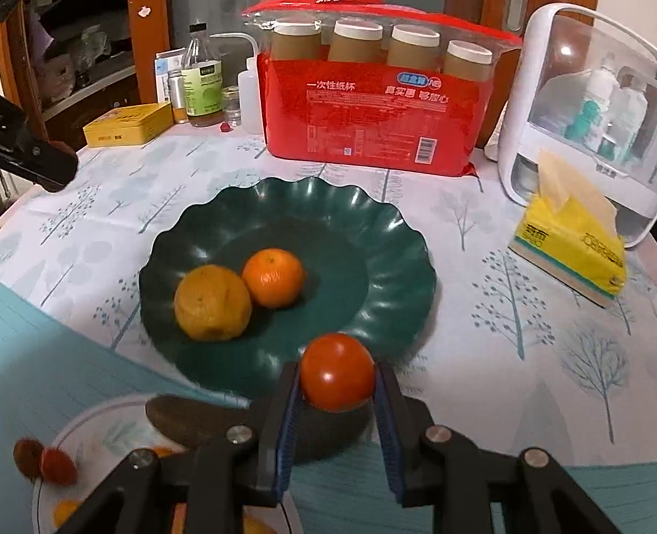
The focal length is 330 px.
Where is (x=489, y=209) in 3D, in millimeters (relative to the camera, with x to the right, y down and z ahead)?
(199, -73, 372)

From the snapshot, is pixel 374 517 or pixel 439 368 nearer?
pixel 374 517

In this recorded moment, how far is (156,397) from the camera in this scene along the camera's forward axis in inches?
7.00

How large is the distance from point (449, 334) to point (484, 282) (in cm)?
7.6

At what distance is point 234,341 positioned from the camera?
22.7 centimetres

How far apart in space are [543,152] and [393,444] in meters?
0.373

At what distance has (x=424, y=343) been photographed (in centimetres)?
23.7

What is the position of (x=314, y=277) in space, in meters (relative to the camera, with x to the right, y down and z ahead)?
(-0.011, 0.009, 0.274)

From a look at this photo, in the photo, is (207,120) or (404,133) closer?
(404,133)

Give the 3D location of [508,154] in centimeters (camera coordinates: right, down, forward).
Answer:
(23.1, -14.9, 36.6)

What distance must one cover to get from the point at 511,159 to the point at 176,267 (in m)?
0.397

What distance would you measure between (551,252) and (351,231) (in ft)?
0.686

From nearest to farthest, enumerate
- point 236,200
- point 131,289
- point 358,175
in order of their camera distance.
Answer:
point 131,289, point 236,200, point 358,175

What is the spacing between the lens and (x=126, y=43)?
128.1 cm

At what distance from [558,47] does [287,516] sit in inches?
19.85

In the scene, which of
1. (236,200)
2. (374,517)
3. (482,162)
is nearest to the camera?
(374,517)

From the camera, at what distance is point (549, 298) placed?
10.69 inches

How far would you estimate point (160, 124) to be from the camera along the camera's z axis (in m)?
0.521

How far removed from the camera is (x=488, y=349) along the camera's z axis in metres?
0.233

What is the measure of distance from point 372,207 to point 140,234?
24.9cm

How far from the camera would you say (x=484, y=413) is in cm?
19.5

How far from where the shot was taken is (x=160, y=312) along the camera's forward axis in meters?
0.225

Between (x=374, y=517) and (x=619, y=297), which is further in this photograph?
(x=619, y=297)
